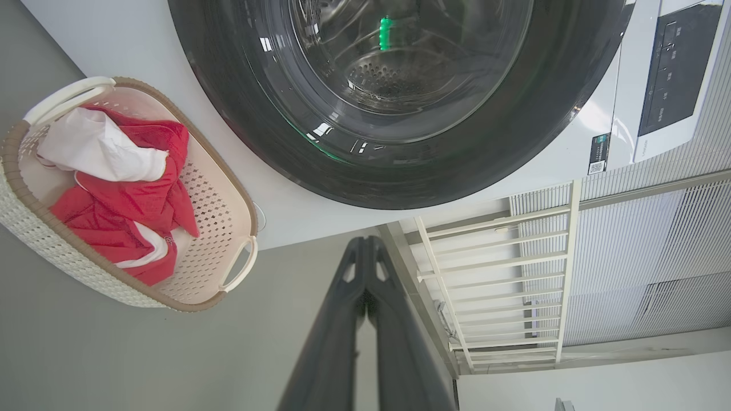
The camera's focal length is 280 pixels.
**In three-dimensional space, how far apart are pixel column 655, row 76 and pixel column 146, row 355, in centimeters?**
83.4 cm

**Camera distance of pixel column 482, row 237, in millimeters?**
1819 mm

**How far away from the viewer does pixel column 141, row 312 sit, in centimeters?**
43.8 cm

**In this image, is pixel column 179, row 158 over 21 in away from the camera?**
nope

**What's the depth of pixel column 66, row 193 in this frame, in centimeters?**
33.8 cm

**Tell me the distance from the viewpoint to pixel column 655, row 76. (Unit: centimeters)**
33.7 cm

